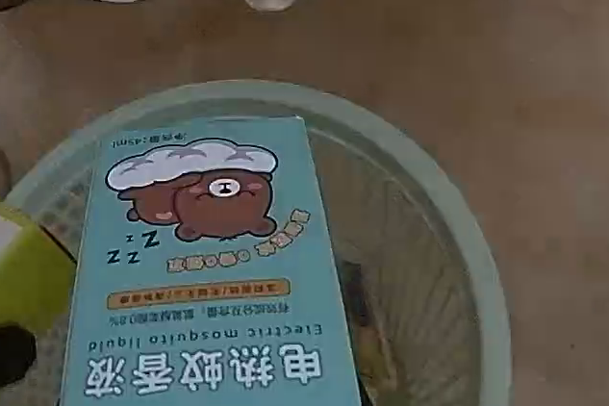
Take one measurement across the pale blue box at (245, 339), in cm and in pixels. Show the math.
Actual span ≈ 4.5 cm
Opposite edges: (67, 345), (350, 336)
Span in pixels = √((350 - 67)² + (345 - 336)²) = 283 px
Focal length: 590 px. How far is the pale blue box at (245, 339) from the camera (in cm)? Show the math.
Depth = focal length · actual span / span in pixels = 590 · 4.5 / 283 = 9.4 cm
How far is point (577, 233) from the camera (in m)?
0.398
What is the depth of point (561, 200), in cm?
41.2
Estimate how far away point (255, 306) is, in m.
0.093
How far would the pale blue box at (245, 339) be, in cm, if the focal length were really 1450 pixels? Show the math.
Depth = focal length · actual span / span in pixels = 1450 · 4.5 / 283 = 23.1 cm
